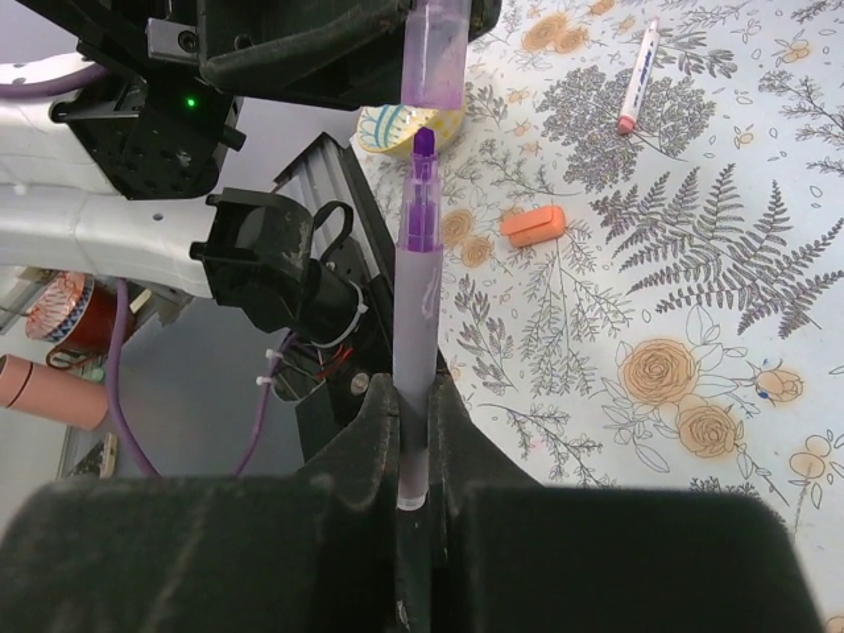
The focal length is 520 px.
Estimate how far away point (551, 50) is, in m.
0.47
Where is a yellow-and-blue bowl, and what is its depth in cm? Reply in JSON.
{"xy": [388, 128], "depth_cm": 52.4}
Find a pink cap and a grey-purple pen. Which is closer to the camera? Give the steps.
Pink cap: at (625, 121), depth ≈ 36.9 cm
Grey-purple pen: at (414, 310), depth ≈ 12.2 cm
Depths: 12.2 < 36.9
Closer: grey-purple pen
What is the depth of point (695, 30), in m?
0.38
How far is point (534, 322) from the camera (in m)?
0.35
